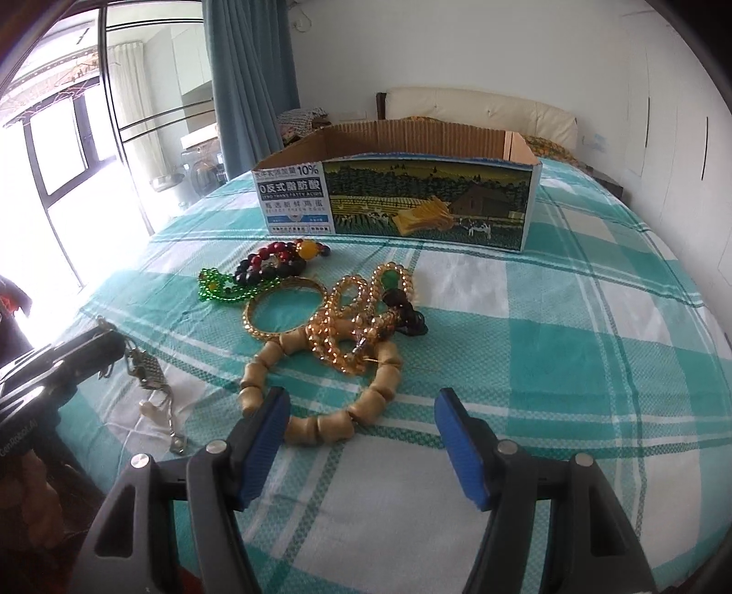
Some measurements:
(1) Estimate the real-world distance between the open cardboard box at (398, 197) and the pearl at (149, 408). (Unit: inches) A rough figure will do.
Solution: ~10 inches
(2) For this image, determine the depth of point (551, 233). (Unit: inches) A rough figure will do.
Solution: ~10 inches
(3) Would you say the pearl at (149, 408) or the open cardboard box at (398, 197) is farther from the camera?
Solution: the open cardboard box
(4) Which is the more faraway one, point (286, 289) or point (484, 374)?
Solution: point (286, 289)
